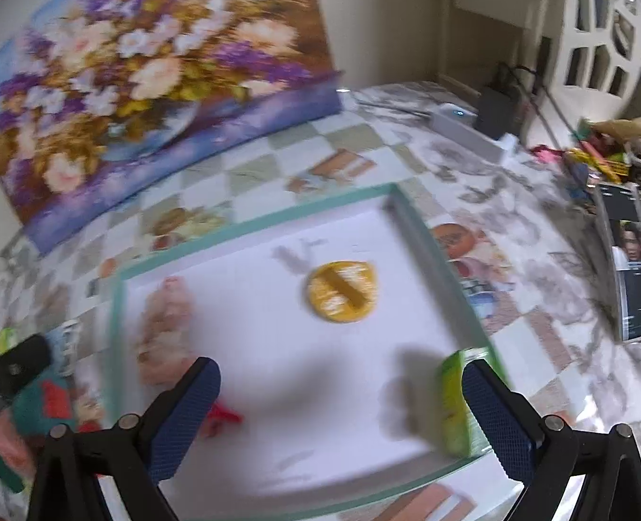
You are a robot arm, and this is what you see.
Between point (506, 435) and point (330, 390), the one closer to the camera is point (506, 435).
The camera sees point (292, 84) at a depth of 0.353 metres.
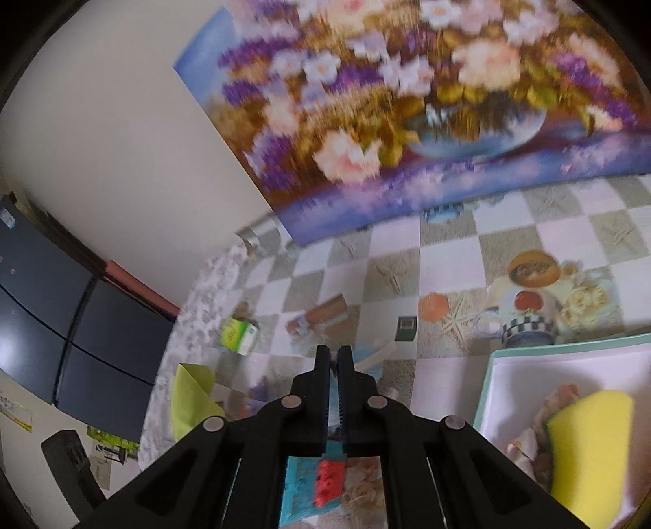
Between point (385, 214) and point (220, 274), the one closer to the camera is point (385, 214).
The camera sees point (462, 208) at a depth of 0.247 metres.
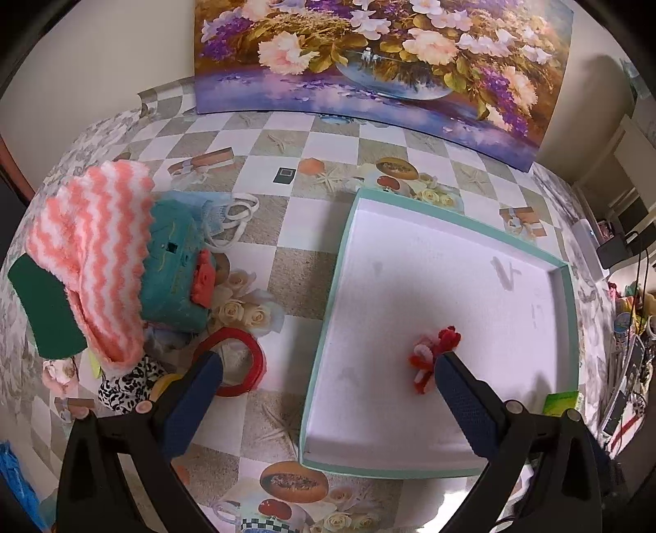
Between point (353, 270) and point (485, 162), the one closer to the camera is point (353, 270).
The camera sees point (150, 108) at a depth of 0.320 metres.
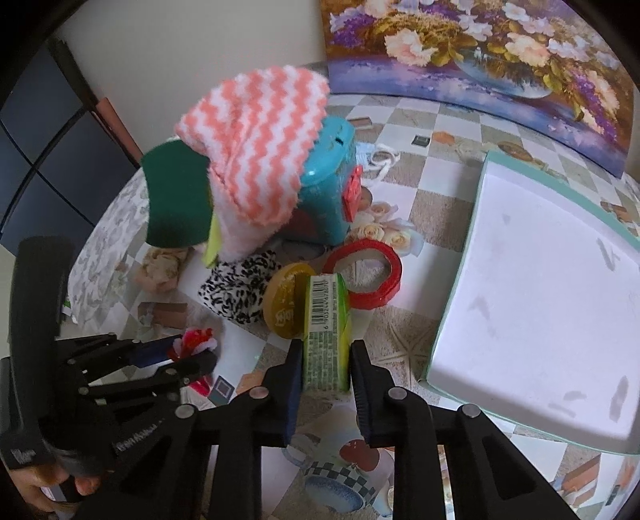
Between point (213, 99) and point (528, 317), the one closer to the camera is point (213, 99).
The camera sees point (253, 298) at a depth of 0.168 metres.
